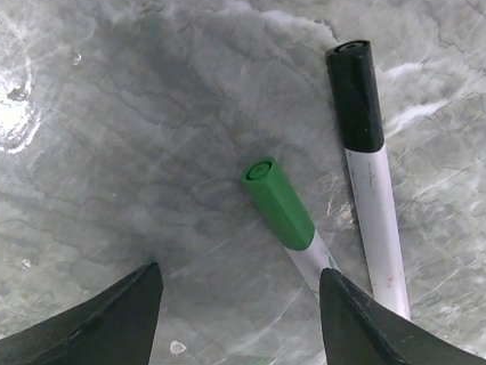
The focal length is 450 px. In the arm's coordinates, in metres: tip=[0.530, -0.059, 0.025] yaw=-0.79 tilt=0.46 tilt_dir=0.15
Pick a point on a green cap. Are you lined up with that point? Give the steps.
Green cap: at (278, 203)
Where the gripper would land: (234, 261)
Gap right in the picture ≈ 0.012 m
Gap up in the picture ≈ 0.026 m
Picture right, in the arm's axes = (cos(yaw), sin(yaw)) = (cos(-0.79), sin(-0.79)) = (0.704, -0.710)
Picture up, in the arm's axes = (-sin(yaw), cos(yaw)) = (0.710, 0.704)
Move = gap right × picture right + gap up × picture up = 0.012 × (0.704, -0.710) + 0.026 × (0.710, 0.704) = (0.027, 0.010) m
New position = tip + move = (0.530, -0.059) + (0.027, 0.010) = (0.557, -0.049) m
Length of the move = √(0.027² + 0.010²) = 0.029 m
Lined up (within 0.02 m)? 0.029 ≥ 0.02, so no
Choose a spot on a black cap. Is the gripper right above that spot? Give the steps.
Black cap: at (356, 96)
Where the gripper would land: (234, 261)
Gap right in the picture ≈ 0.033 m
Gap up in the picture ≈ 0.059 m
Picture right, in the arm's axes = (cos(yaw), sin(yaw)) = (cos(-0.79), sin(-0.79)) = (0.704, -0.710)
Picture up, in the arm's axes = (-sin(yaw), cos(yaw)) = (0.710, 0.704)
Move = gap right × picture right + gap up × picture up = 0.033 × (0.704, -0.710) + 0.059 × (0.710, 0.704) = (0.065, 0.018) m
New position = tip + move = (0.530, -0.059) + (0.065, 0.018) = (0.595, -0.041) m
Length of the move = √(0.065² + 0.018²) = 0.067 m
Lined up (within 0.02 m)? 0.067 ≥ 0.02, so no
